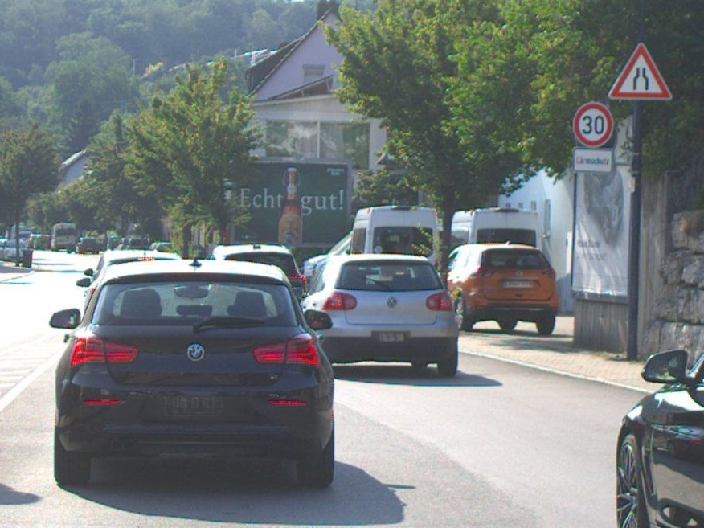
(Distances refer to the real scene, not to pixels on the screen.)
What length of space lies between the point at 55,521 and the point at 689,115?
80.4 feet

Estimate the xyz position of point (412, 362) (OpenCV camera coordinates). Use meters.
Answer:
(0.71, 1.16, 32.53)

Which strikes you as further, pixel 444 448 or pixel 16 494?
pixel 444 448

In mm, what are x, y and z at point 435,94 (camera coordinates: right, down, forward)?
(1475, -2969, 48613)

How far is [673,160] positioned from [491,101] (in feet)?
22.7

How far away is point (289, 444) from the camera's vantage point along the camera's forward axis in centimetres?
1638

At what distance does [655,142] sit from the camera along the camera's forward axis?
38688mm

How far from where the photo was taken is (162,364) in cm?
1629

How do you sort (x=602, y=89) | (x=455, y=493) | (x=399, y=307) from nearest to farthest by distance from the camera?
1. (x=455, y=493)
2. (x=399, y=307)
3. (x=602, y=89)

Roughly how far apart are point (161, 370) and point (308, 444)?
0.99m

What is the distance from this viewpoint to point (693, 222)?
122ft

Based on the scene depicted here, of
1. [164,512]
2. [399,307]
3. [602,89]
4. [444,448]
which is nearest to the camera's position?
[164,512]

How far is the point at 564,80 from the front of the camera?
3982 cm

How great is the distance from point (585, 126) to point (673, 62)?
244 inches

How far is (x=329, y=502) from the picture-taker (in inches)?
658

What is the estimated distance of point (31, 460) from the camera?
790 inches

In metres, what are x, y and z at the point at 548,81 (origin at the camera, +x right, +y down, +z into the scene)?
(2.95, -2.73, 41.59)

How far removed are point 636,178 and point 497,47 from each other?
4780 millimetres

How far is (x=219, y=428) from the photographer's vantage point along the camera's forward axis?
16187 millimetres

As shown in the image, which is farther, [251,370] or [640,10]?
[640,10]

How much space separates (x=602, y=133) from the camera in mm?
37304

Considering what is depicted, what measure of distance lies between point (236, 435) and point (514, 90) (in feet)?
85.2

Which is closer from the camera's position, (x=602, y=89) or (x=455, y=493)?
(x=455, y=493)
